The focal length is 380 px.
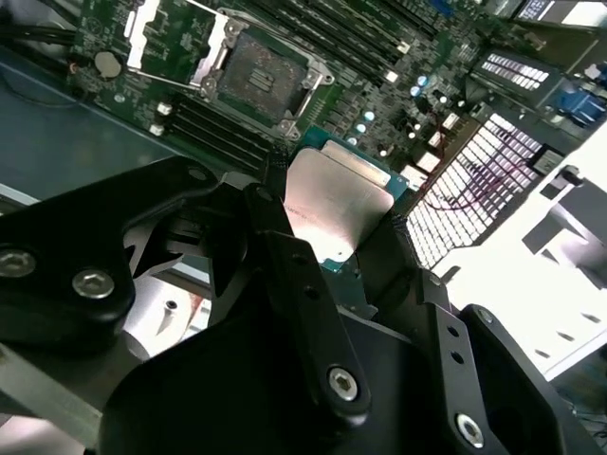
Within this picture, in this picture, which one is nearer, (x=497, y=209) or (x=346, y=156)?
(x=346, y=156)

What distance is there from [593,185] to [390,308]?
30.9 centimetres

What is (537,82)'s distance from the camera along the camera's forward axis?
218 millimetres

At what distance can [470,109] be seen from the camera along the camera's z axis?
1.003 feet

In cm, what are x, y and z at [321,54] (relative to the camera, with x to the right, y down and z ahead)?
(1.5, -13.6, 29.7)

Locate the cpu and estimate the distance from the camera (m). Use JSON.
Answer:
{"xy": [337, 204], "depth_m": 0.144}

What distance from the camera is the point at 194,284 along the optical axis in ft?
0.76

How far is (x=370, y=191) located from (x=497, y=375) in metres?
0.07

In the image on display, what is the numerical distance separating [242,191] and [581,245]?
0.44 meters

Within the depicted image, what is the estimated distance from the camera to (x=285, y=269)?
0.264 feet

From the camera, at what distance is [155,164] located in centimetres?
10.0

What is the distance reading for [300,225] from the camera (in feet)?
0.49

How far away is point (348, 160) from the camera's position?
13.7 cm

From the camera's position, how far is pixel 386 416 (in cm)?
6.7

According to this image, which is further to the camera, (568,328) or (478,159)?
(568,328)

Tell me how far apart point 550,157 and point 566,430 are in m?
0.16

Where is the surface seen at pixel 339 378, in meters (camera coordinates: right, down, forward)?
(0.006, 0.026, 0.063)

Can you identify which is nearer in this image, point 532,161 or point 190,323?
point 532,161
